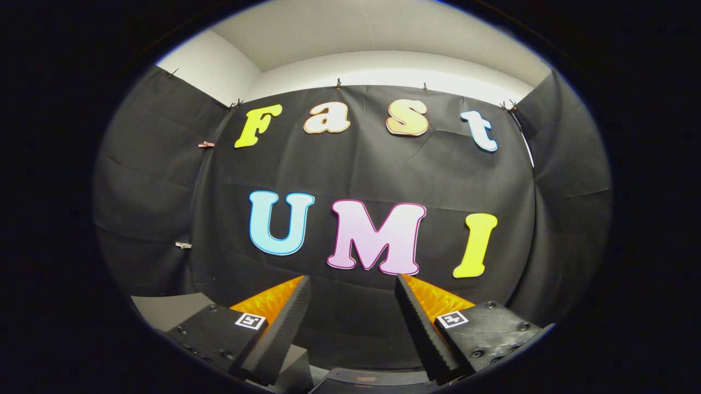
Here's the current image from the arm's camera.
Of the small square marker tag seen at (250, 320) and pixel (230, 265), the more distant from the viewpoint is pixel (230, 265).
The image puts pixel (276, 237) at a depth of 71 centimeters.
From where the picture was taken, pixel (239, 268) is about 70 centimeters away.
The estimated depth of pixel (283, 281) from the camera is 68 centimeters.
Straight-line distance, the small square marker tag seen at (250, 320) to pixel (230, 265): 93 centimeters.
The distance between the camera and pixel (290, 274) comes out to 68 centimeters.
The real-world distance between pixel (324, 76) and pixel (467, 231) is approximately 133 centimeters.
